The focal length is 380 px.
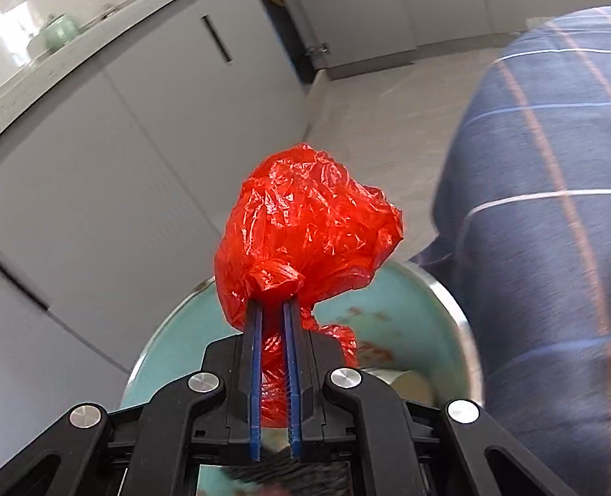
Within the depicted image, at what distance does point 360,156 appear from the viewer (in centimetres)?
131.6

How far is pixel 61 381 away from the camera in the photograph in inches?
19.71

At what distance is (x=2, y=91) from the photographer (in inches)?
32.16

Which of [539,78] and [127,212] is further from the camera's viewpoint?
[127,212]

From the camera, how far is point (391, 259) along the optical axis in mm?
225

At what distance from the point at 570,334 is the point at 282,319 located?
12.7cm

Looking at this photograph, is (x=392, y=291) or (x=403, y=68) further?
(x=403, y=68)

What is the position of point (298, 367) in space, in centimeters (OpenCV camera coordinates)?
(-0.1, 2.9, 9.0)

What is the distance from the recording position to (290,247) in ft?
0.41

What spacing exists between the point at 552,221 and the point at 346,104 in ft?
5.06

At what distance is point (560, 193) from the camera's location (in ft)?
0.61

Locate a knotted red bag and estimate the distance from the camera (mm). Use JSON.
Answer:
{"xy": [308, 221], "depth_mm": 128}

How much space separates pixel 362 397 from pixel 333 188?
3.08 inches

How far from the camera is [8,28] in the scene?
795 millimetres

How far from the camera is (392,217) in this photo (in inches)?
5.24

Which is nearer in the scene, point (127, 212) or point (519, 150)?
point (519, 150)

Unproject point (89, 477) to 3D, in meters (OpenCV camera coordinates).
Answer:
(-0.037, 0.043, 0.053)

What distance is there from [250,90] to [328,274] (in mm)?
1056
